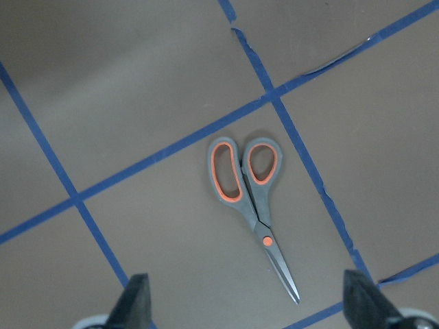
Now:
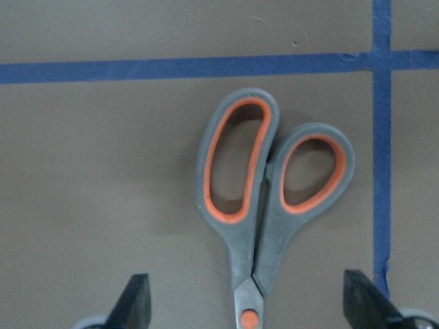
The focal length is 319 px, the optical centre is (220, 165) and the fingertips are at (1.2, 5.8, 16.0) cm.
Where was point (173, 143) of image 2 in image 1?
[195, 177]
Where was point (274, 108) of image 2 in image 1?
[232, 143]
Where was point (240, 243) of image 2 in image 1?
[245, 208]
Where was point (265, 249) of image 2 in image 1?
[258, 205]
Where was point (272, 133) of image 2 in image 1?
[236, 154]
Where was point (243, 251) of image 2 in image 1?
[249, 210]
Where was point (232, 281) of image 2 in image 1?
[251, 227]
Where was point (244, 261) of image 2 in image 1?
[252, 215]
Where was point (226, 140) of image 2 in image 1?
[218, 165]
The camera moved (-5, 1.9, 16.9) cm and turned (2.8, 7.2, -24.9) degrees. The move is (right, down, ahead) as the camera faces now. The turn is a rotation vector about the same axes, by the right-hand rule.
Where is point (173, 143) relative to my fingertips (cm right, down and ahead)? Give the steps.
In image 1: (195, 177)
Lens distortion: small
With the camera's turn undone = (195, 177) rotated by (-2.8, -7.2, 24.9) degrees = (149, 172)
Shift in y = 172 - 143 = 29 px
Pixels from centre = 172 - 165 = 7 px
Depth = (focal length * move down - pixels from centre * move ahead) / shift = (319 * 1.9 - 7 * 16.9) / 29 = (606.1 - 118.3) / 29 = 487.8 / 29 = 16.8 cm
Right of the camera = (x - centre x) * depth / focal length = (173 - 220) * 16.8 / 319 = -2.5 cm
Down from the camera = (y - centre y) * depth / focal length = (143 - 165) * 16.8 / 319 = -1.2 cm
From the fingertips = (right, down, depth) - fingertips = (-2.5, -1.2, 16.8) - (1.2, 5.8, 16.0) = (-3.7, -7.0, 0.8) cm
Would the fingertips close on that exact spot? no
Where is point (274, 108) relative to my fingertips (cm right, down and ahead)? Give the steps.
In image 1: (232, 143)
Lens distortion: small
With the camera's turn undone = (232, 143) rotated by (-2.8, -7.2, 24.9) degrees = (198, 157)
Shift in x = 198 - 274 = -76 px
Pixels from centre = 198 - 220 = -22 px
Depth = (focal length * move right - pixels from centre * move ahead) / shift = (319 * (-5) - (-22) * 16.9) / (-76) = (-1595 - (-371.8)) / (-76) = -1223.2 / (-76) = 16.1 cm
Right of the camera = (x - centre x) * depth / focal length = (274 - 220) * 16.1 / 319 = 2.7 cm
Down from the camera = (y - centre y) * depth / focal length = (108 - 165) * 16.1 / 319 = -2.9 cm
From the fingertips = (right, down, depth) - fingertips = (2.7, -2.9, 16.1) - (1.2, 5.8, 16.0) = (1.5, -8.7, 0.1) cm
Would the fingertips close on that exact spot? no
